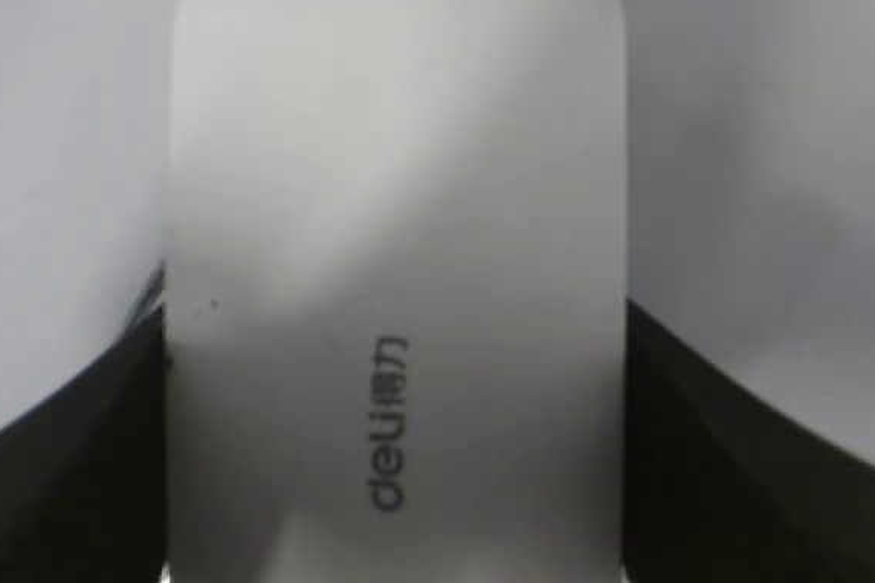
Aiming the tool tip at the eraser at (394,234) without moving forward requires 0.000 m to the right and 0.028 m up.
The eraser at (394,234) has a depth from the camera of 0.097 m.
